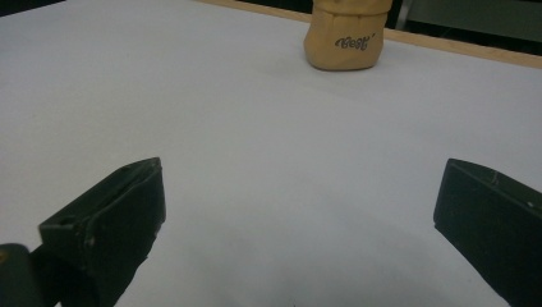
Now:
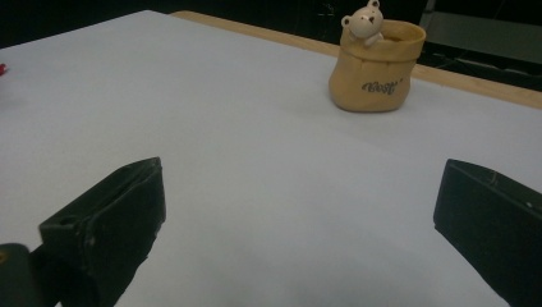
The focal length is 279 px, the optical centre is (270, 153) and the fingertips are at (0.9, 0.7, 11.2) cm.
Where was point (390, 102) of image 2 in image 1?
[364, 59]
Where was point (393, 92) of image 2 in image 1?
[366, 48]
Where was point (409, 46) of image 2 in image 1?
out of view
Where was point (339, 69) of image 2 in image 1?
[312, 28]
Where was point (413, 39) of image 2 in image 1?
out of view
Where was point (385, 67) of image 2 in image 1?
[356, 20]
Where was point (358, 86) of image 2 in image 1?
[331, 42]
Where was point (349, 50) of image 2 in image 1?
[321, 5]
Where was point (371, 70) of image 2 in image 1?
[343, 25]
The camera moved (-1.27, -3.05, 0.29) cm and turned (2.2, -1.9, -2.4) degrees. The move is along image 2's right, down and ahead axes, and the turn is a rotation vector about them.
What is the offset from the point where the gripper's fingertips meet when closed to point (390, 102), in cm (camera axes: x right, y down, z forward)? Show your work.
Match in image 1: (364, 59)
Lens distortion: small
With the camera's turn undone = (364, 59) rotated by (-2.2, 1.9, 2.4) degrees = (377, 74)
Shift in y = 74 − 102 = -28 px
Pixels from centre = 74 − 153 = -79 px
Depth = (focal length × move down − pixels from centre × move ahead) ÷ shift = (279 × (-3.05) − (-79) × 0.29) ÷ (-28) = (-850.95 − (-22.91)) ÷ (-28) = -828.04 ÷ (-28) = 29.6 cm
Right of the camera = (x − centre x) × depth ÷ focal length = (390 − 270) × 29.6 ÷ 279 = 12.7 cm
Down from the camera = (y − centre y) × depth ÷ focal length = (102 − 153) × 29.6 ÷ 279 = -5.4 cm
From the fingertips = (right, down, depth) − fingertips = (12.7, -5.4, 29.6) − (0.9, 0.7, 11.2) = (11.8, -6.1, 18.4) cm
Between the fingers? no
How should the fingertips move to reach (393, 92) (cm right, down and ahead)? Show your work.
Match in image 1: (366, 48)
Lens distortion: small
With the camera's turn undone = (366, 48) rotated by (-2.2, 1.9, 2.4) degrees = (379, 63)
Shift in y = 63 − 92 = -29 px
Pixels from centre = 63 − 153 = -90 px
Depth = (focal length × move down − pixels from centre × move ahead) ÷ shift = (279 × (-3.05) − (-90) × 0.29) ÷ (-29) = (-850.95 − (-26.1)) ÷ (-29) = -824.85 ÷ (-29) = 28.4 cm
Right of the camera = (x − centre x) × depth ÷ focal length = (393 − 270) × 28.4 ÷ 279 = 12.5 cm
Down from the camera = (y − centre y) × depth ÷ focal length = (92 − 153) × 28.4 ÷ 279 = -6.2 cm
From the fingertips = (right, down, depth) − fingertips = (12.5, -6.2, 28.4) − (0.9, 0.7, 11.2) = (11.6, -6.9, 17.2) cm
Between the fingers? no
